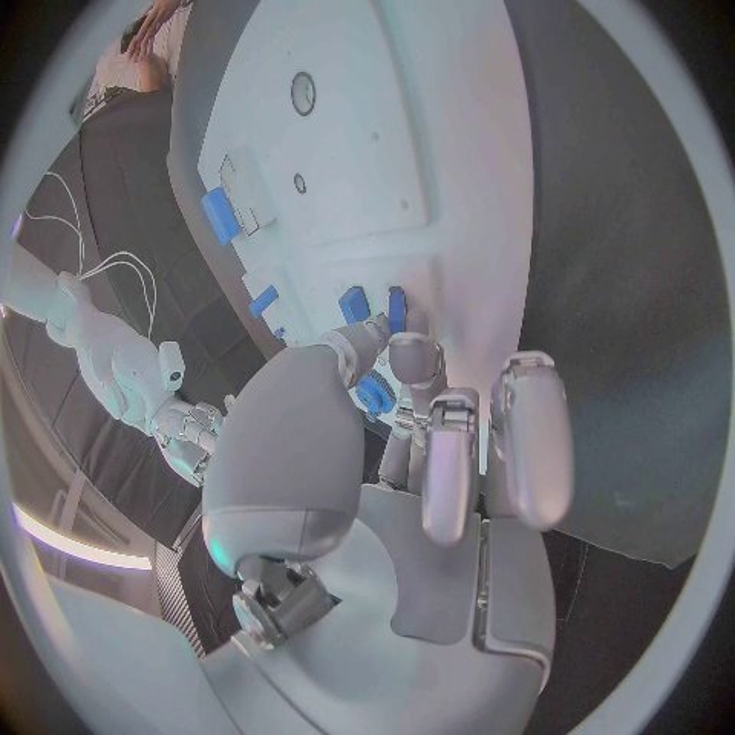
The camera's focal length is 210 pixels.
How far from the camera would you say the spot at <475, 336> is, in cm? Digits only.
12.4

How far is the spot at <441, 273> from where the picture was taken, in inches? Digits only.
4.5

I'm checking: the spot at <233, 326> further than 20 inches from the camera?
yep

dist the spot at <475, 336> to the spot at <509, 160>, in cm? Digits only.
8.4

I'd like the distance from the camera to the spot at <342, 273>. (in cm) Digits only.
16.1

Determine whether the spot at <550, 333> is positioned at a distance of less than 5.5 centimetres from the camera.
nope

